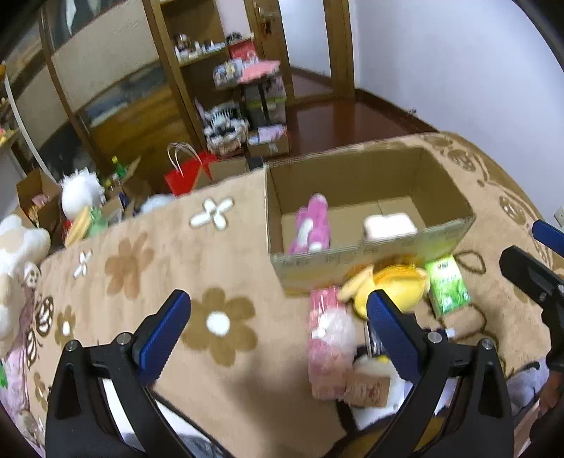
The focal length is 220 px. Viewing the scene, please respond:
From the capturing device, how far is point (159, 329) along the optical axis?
0.234 ft

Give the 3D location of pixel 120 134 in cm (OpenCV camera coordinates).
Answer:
(-100.8, -60.8, 101.2)

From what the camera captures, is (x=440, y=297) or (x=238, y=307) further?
(x=238, y=307)

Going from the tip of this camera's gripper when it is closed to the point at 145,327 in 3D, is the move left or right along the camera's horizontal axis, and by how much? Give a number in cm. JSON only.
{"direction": "left", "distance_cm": 5.4}

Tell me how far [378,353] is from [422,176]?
262 millimetres

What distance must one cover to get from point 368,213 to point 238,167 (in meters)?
0.609

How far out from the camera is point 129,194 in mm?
876

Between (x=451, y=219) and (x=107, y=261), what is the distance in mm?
634

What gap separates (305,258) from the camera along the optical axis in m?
0.193

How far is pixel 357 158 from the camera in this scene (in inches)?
10.79

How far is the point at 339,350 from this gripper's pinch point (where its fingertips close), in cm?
13.7

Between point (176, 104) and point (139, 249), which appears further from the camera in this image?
point (176, 104)

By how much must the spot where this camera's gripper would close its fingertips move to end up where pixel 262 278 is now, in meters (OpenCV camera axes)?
(-0.024, 0.034, 0.174)

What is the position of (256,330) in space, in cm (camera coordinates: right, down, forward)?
(-2.9, 12.8, 25.8)

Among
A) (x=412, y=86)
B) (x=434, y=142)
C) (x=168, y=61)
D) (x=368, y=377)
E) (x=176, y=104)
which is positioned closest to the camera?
(x=368, y=377)

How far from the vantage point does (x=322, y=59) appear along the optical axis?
1498 mm

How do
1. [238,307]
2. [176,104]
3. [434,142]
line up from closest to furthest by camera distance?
[238,307]
[434,142]
[176,104]

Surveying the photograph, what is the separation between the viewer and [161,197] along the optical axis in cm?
87.5

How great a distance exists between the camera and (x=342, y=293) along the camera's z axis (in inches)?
8.94

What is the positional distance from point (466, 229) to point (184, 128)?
1391 millimetres

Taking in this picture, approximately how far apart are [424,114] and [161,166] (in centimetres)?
191.6

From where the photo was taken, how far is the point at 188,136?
1.187 meters

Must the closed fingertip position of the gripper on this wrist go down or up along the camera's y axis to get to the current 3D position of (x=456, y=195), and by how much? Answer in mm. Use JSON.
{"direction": "up", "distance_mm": 78}

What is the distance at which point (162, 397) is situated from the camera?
194 mm

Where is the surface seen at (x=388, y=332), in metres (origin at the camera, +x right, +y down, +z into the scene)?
(0.048, 0.045, 0.080)

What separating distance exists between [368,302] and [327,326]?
13.8 cm

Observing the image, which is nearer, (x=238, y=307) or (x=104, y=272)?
(x=238, y=307)
